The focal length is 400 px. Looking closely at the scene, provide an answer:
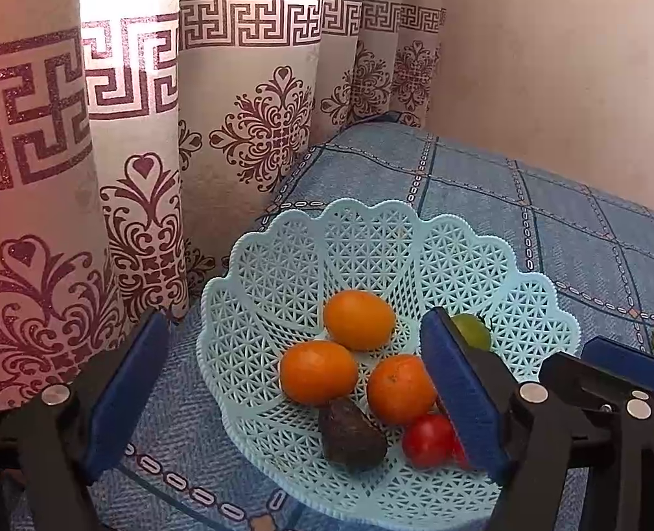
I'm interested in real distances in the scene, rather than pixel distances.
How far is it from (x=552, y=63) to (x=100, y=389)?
1.202m

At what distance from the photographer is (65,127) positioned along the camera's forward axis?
0.108 m

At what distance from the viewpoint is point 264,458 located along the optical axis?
0.480 ft

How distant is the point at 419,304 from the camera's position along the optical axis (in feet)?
0.911

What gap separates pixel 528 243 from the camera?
35.6 centimetres

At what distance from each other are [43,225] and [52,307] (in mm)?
40

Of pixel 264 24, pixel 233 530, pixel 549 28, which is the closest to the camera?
pixel 233 530

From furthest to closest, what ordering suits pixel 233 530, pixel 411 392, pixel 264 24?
pixel 264 24 → pixel 411 392 → pixel 233 530

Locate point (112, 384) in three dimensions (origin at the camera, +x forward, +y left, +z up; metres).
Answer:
(0.077, 0.046, -0.028)

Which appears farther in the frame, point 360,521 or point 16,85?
point 360,521

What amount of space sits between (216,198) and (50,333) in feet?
0.918

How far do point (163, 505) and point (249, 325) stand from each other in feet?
0.364

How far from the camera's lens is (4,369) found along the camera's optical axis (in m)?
0.134

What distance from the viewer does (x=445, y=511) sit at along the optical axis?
0.143 m

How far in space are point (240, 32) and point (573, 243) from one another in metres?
0.397

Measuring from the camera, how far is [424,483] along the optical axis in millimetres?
174

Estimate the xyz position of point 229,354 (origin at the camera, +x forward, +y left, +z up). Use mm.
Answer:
(194, 48, -46)

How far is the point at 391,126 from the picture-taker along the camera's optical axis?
55.5 cm

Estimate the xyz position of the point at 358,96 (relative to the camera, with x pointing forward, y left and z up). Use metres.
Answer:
(0.603, -0.054, 0.270)

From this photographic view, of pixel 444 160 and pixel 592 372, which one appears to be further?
pixel 444 160

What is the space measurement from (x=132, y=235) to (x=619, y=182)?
1.285 m

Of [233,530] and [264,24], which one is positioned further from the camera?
[264,24]

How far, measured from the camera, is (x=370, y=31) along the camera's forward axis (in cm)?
53.4
